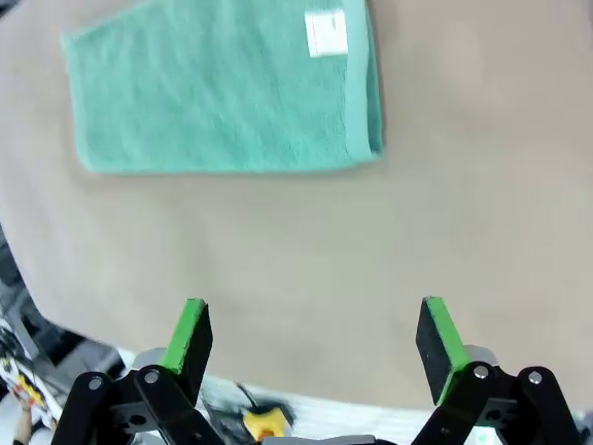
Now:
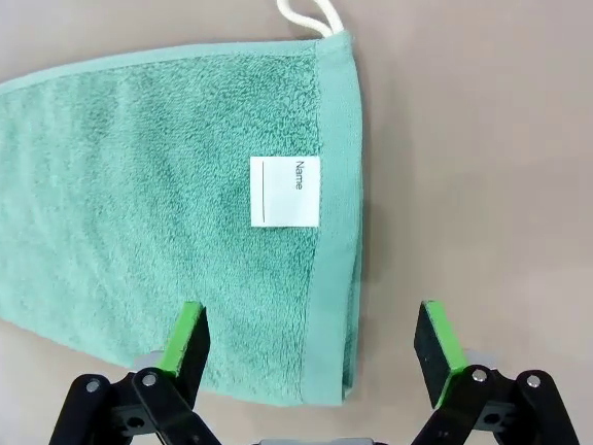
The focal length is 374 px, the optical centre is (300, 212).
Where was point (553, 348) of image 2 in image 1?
[519, 128]
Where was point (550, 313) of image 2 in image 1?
[509, 100]
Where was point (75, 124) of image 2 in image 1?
[192, 19]
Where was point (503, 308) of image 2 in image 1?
[473, 95]
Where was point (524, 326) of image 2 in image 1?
[491, 108]
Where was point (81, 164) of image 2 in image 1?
[199, 42]
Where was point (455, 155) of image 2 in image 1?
[422, 2]
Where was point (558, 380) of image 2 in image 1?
[531, 157]
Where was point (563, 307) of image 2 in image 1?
[518, 97]
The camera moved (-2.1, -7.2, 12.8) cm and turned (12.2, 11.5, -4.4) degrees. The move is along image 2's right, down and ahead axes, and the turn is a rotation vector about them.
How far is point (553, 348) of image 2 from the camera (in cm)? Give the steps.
In image 1: (519, 128)
Lens distortion: too large to triangulate
Depth ≈ 16.5 cm
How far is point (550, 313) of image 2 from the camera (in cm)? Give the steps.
In image 1: (509, 100)
Lens distortion: too large to triangulate
Depth ≈ 16.2 cm
